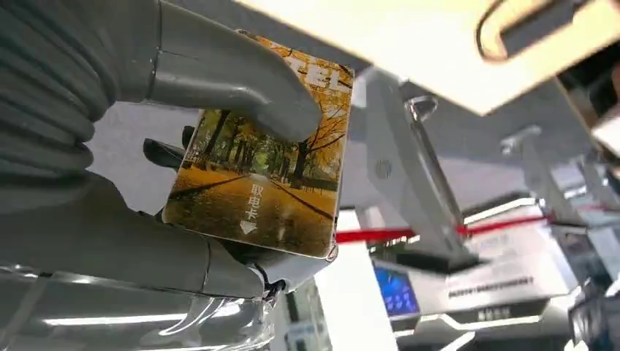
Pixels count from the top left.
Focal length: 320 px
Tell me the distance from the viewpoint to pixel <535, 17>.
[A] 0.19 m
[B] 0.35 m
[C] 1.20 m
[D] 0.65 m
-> [B]
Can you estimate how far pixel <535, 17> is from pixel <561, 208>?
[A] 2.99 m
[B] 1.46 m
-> [A]
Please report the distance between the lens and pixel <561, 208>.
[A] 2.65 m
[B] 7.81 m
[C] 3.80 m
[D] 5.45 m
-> [A]
